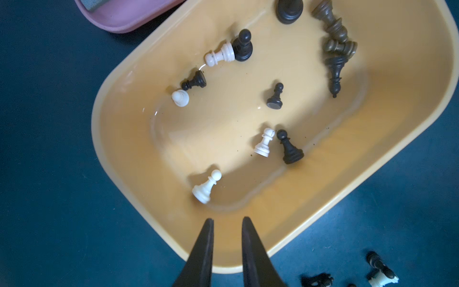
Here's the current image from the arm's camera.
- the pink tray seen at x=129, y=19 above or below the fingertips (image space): above
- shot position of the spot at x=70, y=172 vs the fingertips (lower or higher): higher
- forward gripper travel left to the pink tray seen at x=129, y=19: 12 centimetres
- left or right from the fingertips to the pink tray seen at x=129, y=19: left
